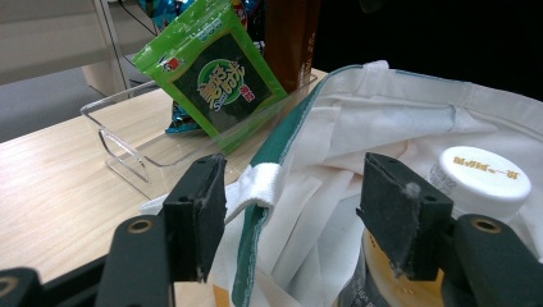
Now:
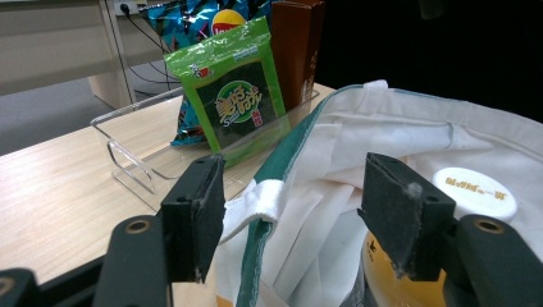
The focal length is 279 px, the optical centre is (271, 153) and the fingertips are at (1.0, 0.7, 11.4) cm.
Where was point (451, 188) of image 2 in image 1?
[459, 169]
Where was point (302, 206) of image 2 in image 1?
[301, 193]
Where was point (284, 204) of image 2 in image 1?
[281, 188]
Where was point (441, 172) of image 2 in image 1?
[447, 151]
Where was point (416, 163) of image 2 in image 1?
[417, 147]
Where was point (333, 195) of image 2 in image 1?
[332, 180]
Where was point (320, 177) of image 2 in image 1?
[319, 162]
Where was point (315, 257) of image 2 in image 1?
[315, 244]
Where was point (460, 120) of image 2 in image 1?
[463, 102]
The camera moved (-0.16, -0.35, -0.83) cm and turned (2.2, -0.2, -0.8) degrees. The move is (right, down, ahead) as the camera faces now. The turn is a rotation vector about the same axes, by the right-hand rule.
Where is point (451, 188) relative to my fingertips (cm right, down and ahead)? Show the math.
In image 1: (459, 169)
Lens distortion: small
Corrected for the turn = (459, 169) rotated by (-2.2, 0.2, 0.8) degrees = (461, 182)
Parallax in x = 461 - 451 = 10 px
Pixels from centre = 461 - 271 = 190 px
Depth = (focal length · move right - pixels from centre · move ahead) / parallax = (279 · (-0.16) - 190 · (-0.83)) / 10 = (-44.64 - (-157.7)) / 10 = 113.06 / 10 = 11.3 cm
Right of the camera = (x - centre x) · depth / focal length = (451 - 271) · 11.3 / 279 = 7.3 cm
Down from the camera = (y - centre y) · depth / focal length = (188 - 153) · 11.3 / 279 = 1.4 cm
From the fingertips = (right, down, depth) - fingertips = (7.3, 1.4, 11.3) - (1.0, 0.7, 11.4) = (6.3, 0.7, -0.1) cm
Between the fingers? no
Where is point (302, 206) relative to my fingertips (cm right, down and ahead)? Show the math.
In image 1: (301, 193)
Lens distortion: small
Corrected for the turn = (301, 193) rotated by (-2.2, 0.2, 0.8) degrees = (302, 204)
Parallax in y = 204 - 206 = -2 px, too small to triangulate
Depth by eye ≈ 30.7 cm
Right of the camera = (x - centre x) · depth / focal length = (302 - 271) · 30.7 / 279 = 3.4 cm
Down from the camera = (y - centre y) · depth / focal length = (206 - 153) · 30.7 / 279 = 5.8 cm
From the fingertips = (right, down, depth) - fingertips = (3.4, 5.8, 30.7) - (1.0, 0.7, 11.4) = (2.4, 5.1, 19.3) cm
Between the fingers? no
